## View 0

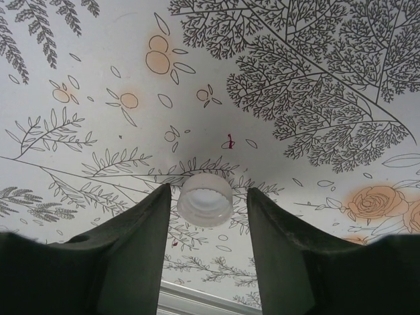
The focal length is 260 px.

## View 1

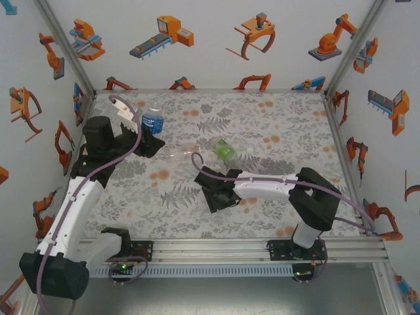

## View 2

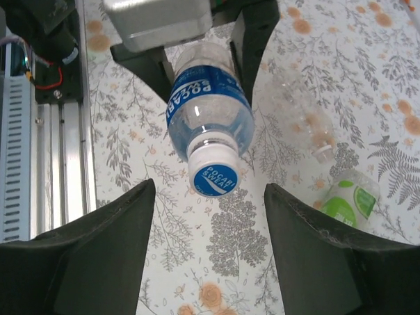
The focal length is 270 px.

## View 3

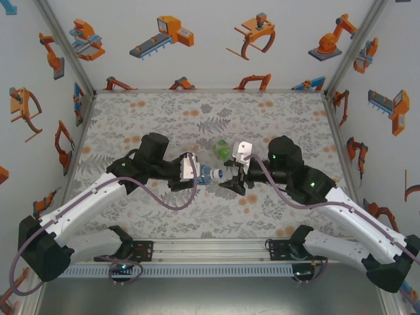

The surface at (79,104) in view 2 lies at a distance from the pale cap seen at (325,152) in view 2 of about 0.404 m.
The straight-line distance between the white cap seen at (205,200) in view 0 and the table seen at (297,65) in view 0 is 0.082 m.
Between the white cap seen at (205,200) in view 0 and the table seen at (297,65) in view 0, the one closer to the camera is the table.
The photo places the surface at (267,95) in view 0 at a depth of 0.121 m.
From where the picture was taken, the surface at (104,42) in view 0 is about 0.113 m away.
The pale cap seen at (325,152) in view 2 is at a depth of 0.422 m.
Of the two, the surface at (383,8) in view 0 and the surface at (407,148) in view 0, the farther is the surface at (407,148) in view 0.
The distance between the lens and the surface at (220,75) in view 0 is 0.118 m.
